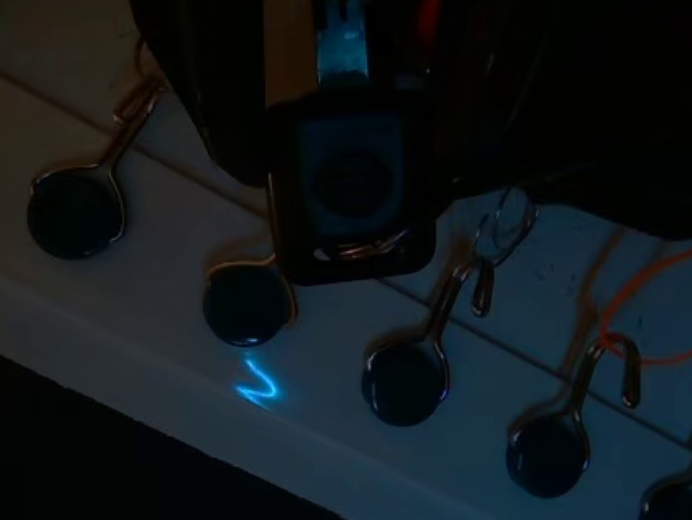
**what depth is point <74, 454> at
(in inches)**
around 5.1 in

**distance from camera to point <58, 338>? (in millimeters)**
around 128 mm

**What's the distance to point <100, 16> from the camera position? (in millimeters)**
around 125 mm

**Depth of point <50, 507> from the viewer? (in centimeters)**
around 13.0 cm

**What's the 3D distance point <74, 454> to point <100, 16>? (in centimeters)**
around 9.1 cm

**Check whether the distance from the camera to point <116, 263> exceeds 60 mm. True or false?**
true

